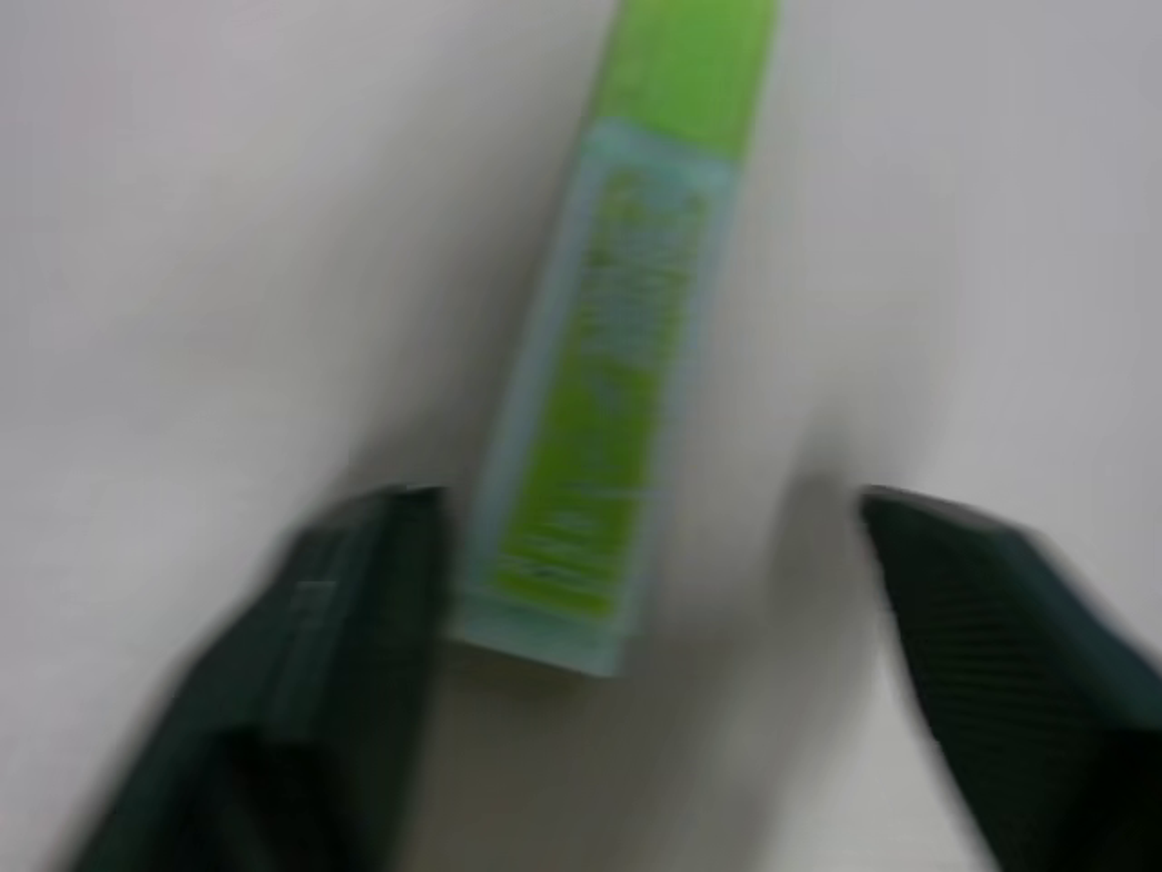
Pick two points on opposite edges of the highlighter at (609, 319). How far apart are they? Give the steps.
True size ≈ 2.2 cm
Edges: (533, 300), (695, 341)
Size in pixels = √((695 - 533)² + (341 - 300)²) = 167 px
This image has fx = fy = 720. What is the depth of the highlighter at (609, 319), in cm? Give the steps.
Distance from the camera = focal length × true size / size in pixels = 720 × 2.2 / 167 = 9.5 cm
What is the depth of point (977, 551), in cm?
7.4
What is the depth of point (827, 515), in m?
0.108
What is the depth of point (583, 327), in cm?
9.2
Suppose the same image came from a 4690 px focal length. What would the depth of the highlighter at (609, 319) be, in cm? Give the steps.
Distance from the camera = focal length × true size / size in pixels = 4690 × 2.2 / 167 = 61.8 cm
